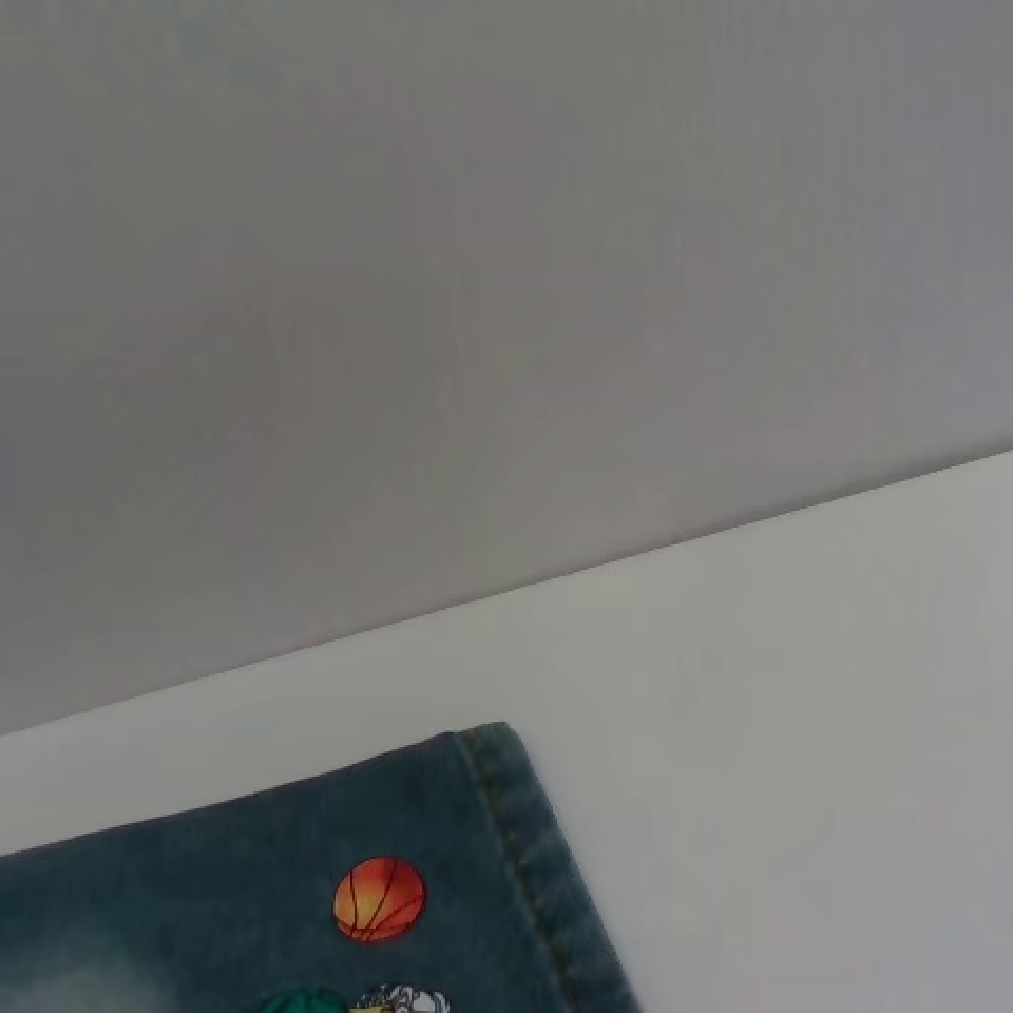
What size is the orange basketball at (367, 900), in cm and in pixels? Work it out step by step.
Physical span ≈ 2.8 cm
Endpoints: (334, 900), (425, 900)
Apparent span = 425 − 334 = 91 px
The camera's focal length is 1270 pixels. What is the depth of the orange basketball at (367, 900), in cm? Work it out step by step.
Distance = focal length × physical span ÷ apparent span = 1270 × 2.8 ÷ 91 = 39.1 cm
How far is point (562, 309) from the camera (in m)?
0.401
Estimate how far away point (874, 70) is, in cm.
36.5
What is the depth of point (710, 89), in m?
0.362
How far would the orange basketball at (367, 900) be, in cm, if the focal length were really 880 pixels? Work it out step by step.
Distance = focal length × physical span ÷ apparent span = 880 × 2.8 ÷ 91 = 27.1 cm
